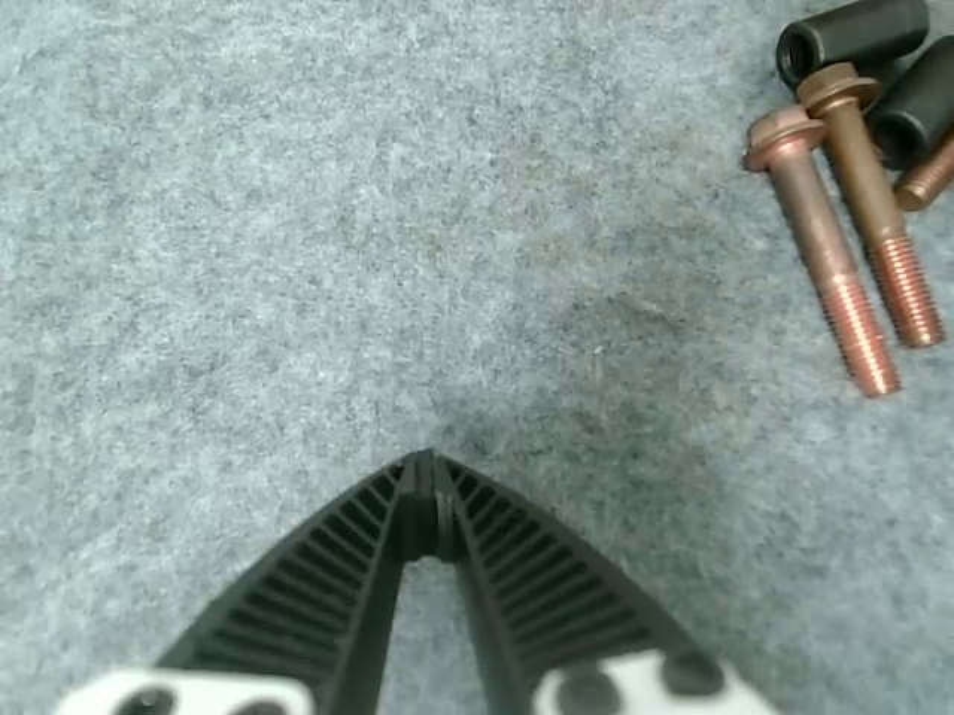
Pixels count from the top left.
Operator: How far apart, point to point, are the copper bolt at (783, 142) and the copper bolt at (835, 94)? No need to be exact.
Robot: 19 millimeters
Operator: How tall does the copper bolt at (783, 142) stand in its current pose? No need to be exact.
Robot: 15 millimeters
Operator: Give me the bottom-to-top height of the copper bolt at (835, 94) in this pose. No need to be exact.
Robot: 17 millimeters
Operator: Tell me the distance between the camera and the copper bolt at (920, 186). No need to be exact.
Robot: 172 millimeters
